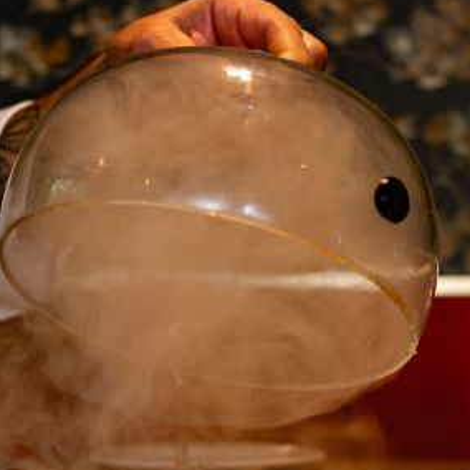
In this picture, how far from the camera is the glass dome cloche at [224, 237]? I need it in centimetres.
80.3 centimetres
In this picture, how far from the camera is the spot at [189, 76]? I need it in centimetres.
81.5 centimetres
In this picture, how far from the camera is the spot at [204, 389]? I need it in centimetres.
90.8 centimetres
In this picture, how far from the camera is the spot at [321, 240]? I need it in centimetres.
76.3 centimetres
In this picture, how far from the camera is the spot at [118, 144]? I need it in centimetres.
79.7 centimetres
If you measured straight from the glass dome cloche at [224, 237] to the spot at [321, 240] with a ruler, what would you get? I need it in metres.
0.057 metres
